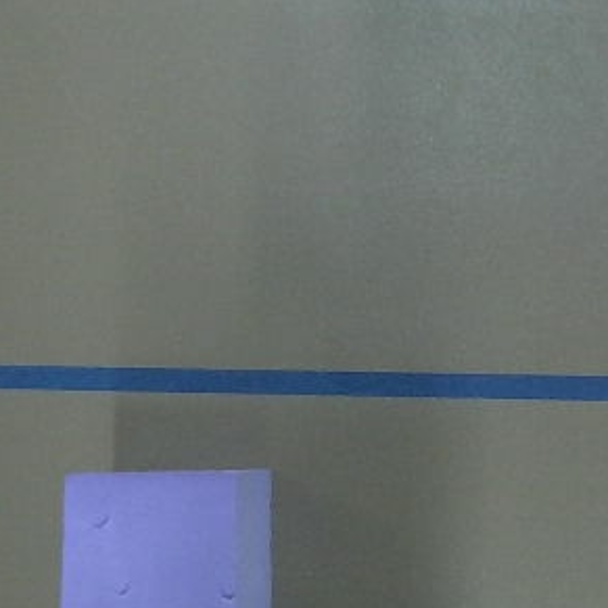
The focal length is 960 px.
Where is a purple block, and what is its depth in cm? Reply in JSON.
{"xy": [168, 550], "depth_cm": 33.3}
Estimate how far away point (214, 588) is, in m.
0.331
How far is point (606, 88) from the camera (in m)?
0.407
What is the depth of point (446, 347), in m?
0.397
